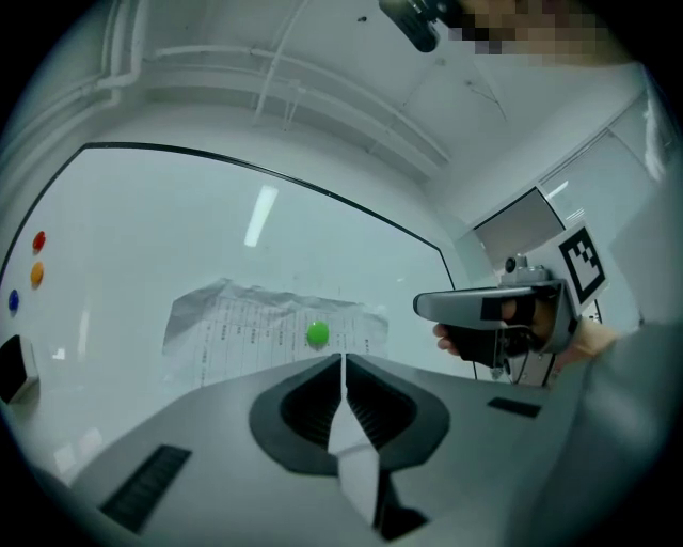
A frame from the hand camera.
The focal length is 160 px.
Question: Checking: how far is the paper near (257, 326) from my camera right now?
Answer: 167 mm

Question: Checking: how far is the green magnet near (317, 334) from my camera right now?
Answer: 197 mm

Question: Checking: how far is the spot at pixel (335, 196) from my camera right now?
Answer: 369 mm

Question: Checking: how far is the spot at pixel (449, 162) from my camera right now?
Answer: 1801 mm

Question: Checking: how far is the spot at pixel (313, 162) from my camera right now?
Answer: 1054 mm

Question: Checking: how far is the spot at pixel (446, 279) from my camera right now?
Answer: 575 mm

